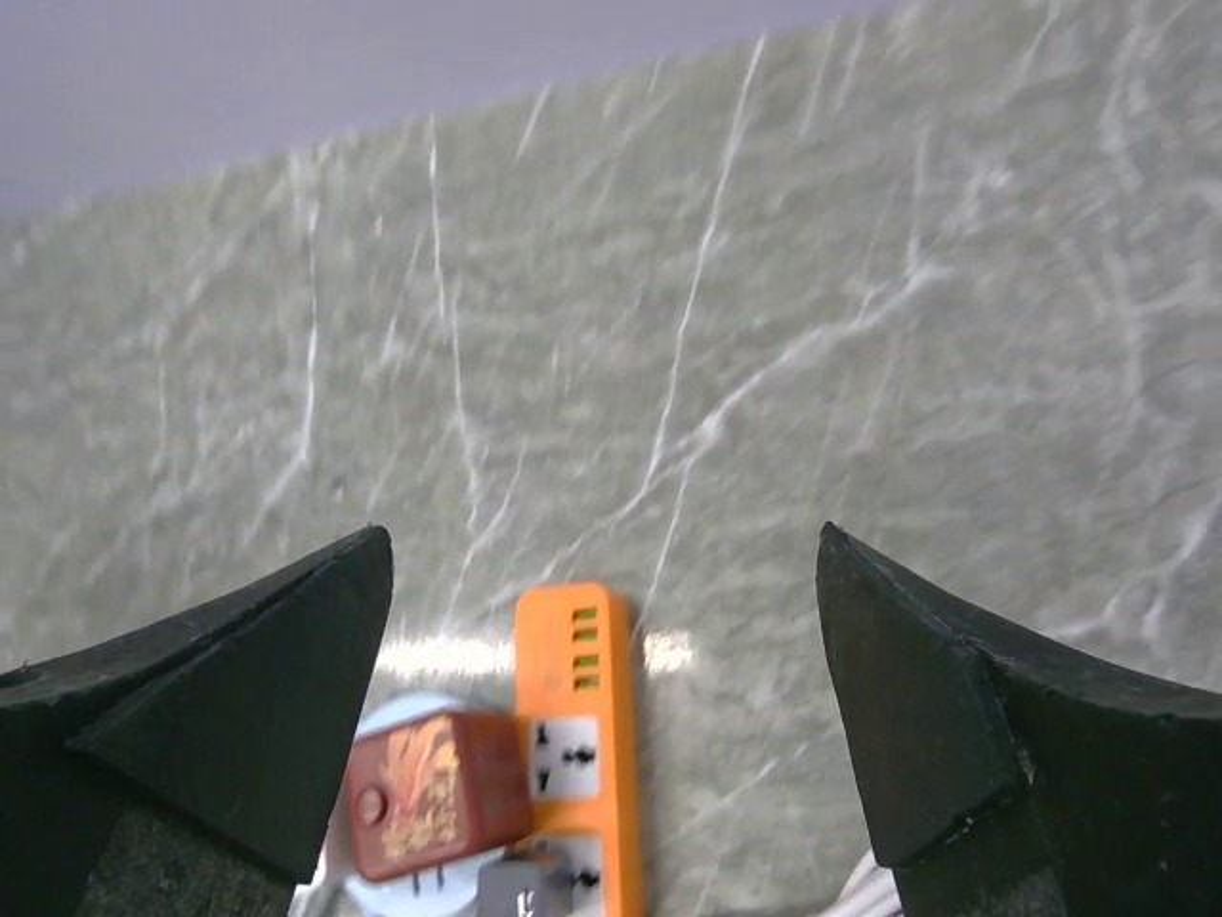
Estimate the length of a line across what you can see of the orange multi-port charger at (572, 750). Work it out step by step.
Physical span ≈ 5.1 cm
Edges: (524, 753), (634, 748)
Apparent span = √((634 − 524)² + (753 − 748)²) = 110 px
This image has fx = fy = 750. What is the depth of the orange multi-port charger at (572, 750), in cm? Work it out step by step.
Distance = focal length × physical span / apparent span = 750 × 5.1 / 110 = 34.8 cm
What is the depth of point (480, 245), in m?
0.495
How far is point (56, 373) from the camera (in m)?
0.578
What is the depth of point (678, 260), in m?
0.446
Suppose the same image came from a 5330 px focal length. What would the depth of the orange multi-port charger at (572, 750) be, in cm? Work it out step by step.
Distance = focal length × physical span / apparent span = 5330 × 5.1 / 110 = 247.1 cm
